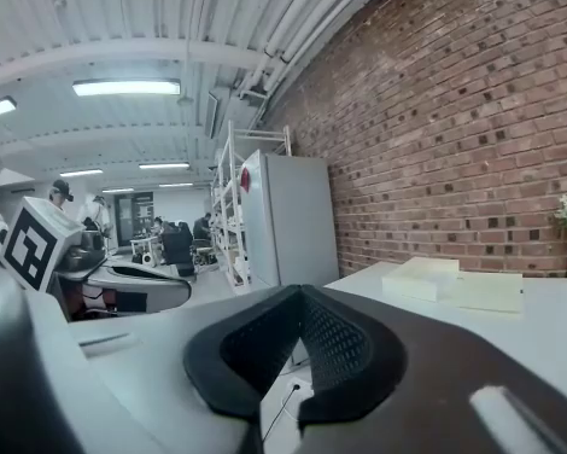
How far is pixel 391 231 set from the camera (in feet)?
3.198

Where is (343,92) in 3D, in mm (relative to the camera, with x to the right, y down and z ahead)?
(432, -996, 1085)

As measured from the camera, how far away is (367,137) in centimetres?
99.9

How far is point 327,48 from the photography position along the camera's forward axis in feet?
3.604

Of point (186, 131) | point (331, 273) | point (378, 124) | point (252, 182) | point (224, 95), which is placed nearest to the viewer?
point (378, 124)

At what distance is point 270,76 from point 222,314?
6.966 ft

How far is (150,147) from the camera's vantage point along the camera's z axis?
353.5 centimetres

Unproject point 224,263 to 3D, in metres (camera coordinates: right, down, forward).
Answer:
(-1.023, 0.653, 3.180)

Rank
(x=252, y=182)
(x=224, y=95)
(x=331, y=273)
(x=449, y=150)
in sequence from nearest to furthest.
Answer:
(x=449, y=150)
(x=252, y=182)
(x=331, y=273)
(x=224, y=95)

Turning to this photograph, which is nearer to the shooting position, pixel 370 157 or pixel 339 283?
pixel 339 283

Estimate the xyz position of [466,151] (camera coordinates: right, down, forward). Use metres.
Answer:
(0.797, -0.305, 0.523)

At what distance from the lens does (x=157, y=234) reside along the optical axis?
4.543 metres

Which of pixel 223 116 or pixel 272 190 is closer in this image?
pixel 272 190

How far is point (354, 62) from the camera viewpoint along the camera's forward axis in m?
0.920

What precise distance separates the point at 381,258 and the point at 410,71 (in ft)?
3.714

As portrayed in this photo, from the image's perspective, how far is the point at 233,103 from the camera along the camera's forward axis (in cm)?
202.4

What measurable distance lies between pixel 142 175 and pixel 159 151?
93.7 centimetres

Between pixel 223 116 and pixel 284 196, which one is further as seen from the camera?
pixel 223 116

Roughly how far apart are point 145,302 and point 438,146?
1.088 meters

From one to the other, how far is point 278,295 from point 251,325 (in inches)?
1.43

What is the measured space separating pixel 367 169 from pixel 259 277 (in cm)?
106.4

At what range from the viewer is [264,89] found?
1731 millimetres

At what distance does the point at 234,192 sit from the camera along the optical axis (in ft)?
5.049
